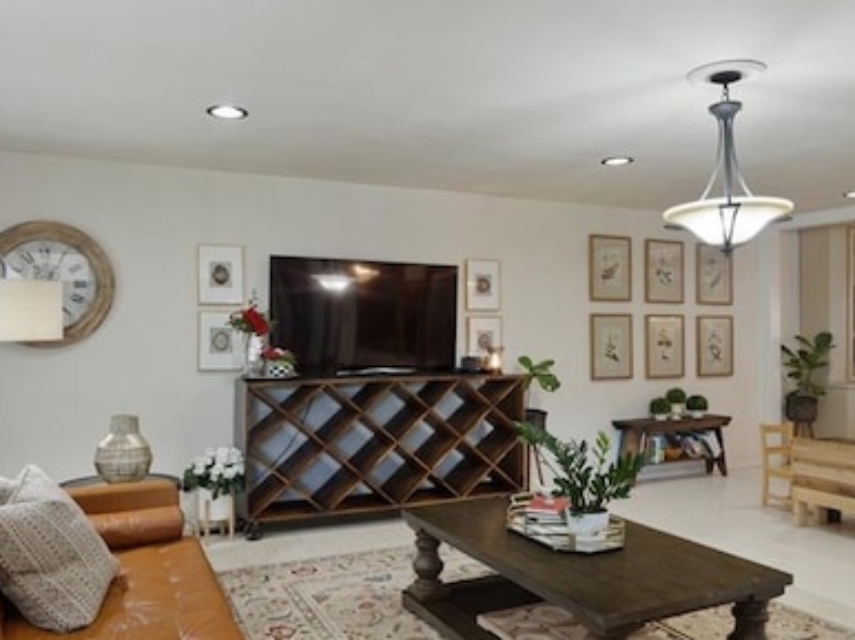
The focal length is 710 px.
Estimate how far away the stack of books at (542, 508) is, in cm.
284.8
